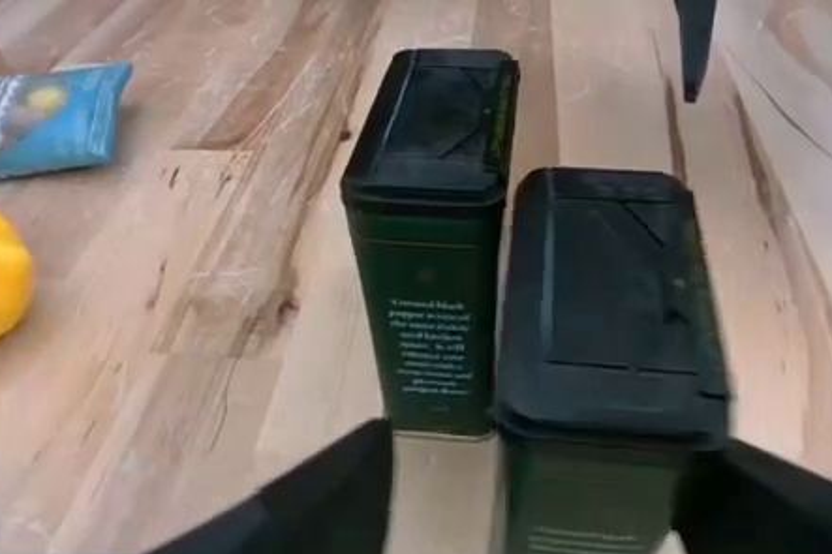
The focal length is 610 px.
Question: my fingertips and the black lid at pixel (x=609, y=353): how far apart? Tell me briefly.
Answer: Something like 3.4 cm.

